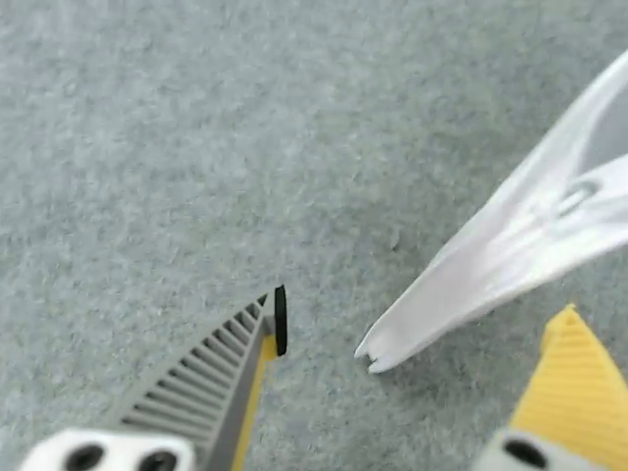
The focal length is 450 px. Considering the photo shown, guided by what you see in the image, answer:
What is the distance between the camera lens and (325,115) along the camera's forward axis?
12.28 inches

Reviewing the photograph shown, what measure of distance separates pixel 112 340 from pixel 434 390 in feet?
0.672

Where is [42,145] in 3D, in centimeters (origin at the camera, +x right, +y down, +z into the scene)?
(-16.1, -5.3, 27.4)

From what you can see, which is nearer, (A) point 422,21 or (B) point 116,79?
(B) point 116,79

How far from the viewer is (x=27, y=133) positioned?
274 millimetres

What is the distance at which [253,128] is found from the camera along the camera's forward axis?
301mm

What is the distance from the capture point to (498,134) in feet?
1.106

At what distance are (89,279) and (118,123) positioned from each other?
9.9 cm

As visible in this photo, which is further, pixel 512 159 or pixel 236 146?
pixel 512 159

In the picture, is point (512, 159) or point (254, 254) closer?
point (254, 254)

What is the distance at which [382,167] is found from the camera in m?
0.314

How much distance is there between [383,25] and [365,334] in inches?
8.83

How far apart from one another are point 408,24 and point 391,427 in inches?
11.25

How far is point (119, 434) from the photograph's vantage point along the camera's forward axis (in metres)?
0.075

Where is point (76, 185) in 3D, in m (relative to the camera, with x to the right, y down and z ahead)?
(-0.140, -0.028, 0.274)

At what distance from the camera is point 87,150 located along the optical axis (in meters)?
0.278

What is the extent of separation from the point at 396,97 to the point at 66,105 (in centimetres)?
22.1

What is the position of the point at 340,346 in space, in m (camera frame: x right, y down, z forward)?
(0.022, 0.074, 0.288)

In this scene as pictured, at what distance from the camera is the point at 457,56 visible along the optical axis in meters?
0.340

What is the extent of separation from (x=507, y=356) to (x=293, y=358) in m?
0.151

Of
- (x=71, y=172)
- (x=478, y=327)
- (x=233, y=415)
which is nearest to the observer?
(x=233, y=415)

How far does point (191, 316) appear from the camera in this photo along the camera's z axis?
0.898ft

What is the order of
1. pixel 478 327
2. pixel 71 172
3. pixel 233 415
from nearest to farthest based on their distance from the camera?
pixel 233 415, pixel 71 172, pixel 478 327
